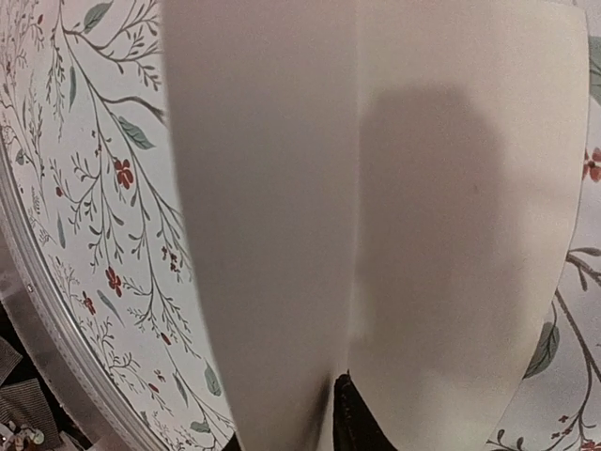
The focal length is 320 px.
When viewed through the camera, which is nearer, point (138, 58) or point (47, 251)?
point (138, 58)

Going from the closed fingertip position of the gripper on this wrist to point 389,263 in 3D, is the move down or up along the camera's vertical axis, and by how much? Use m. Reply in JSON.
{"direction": "up", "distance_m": 0.040}

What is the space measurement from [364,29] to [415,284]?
7.6 cm

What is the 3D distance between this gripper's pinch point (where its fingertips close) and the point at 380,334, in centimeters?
3.1

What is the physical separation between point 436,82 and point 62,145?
20.5 cm

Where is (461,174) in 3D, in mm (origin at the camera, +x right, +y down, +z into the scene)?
(43, -13, 78)

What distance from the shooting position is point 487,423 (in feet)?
0.305

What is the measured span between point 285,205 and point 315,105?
3.1 cm

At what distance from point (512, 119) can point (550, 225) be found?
3.1cm

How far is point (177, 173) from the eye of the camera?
0.119 metres

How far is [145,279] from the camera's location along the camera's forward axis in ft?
0.497

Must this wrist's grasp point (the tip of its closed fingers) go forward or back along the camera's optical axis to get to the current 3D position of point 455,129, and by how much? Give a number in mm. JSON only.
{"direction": "back", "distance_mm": 18}

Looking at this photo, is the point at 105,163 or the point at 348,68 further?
the point at 105,163

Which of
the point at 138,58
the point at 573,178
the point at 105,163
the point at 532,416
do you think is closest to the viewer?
the point at 573,178

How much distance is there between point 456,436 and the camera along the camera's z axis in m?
0.101

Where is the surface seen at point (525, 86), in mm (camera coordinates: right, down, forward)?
(57, -35, 63)

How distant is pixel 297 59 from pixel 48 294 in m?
0.331

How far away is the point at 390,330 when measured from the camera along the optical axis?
10.2 centimetres

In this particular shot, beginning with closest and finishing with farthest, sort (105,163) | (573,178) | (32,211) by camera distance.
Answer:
1. (573,178)
2. (105,163)
3. (32,211)

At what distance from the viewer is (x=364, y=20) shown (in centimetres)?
7.6

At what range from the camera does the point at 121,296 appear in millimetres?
169

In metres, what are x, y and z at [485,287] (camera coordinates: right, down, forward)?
(0.054, 0.019, 0.083)

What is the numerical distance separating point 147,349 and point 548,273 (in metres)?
0.207

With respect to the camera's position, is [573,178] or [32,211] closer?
[573,178]

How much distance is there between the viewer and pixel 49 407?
57.8cm

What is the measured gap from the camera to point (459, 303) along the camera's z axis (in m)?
0.088

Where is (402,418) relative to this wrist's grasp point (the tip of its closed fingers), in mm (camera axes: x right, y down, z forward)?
(40, 27, 17)
